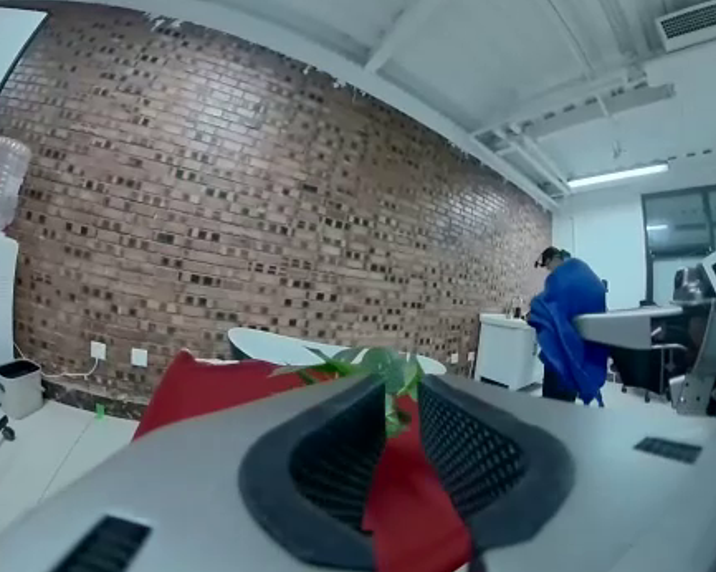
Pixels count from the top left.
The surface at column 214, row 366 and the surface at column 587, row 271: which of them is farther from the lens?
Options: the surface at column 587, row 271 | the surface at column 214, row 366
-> the surface at column 214, row 366
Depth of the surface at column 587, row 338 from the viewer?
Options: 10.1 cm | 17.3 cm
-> 17.3 cm
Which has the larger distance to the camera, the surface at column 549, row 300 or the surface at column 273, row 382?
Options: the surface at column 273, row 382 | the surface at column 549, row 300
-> the surface at column 273, row 382
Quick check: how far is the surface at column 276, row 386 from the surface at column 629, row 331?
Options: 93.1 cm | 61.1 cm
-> 61.1 cm
